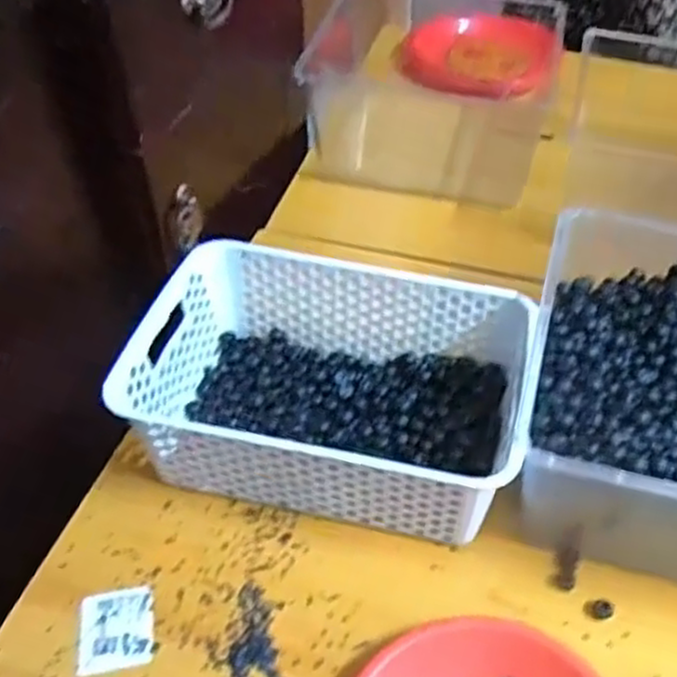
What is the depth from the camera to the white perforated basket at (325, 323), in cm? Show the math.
Edge pixels: (106, 377), (525, 453)
Actual size parallel to the image plane ≈ 36.2 cm
Size in pixels = √((525 − 106)² + (453 − 377)²) = 426 px
Focal length ≈ 750 px
Depth = focal length × actual size / size in pixels = 750 × 36.2 / 426 = 63.7 cm
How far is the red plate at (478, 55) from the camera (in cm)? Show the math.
Edge pixels: (400, 45), (554, 61)
Actual size parallel to the image plane ≈ 23.9 cm
Size in pixels = √((554 − 400)² + (61 − 45)²) = 155 px
Depth = focal length × actual size / size in pixels = 750 × 23.9 / 155 = 115.6 cm
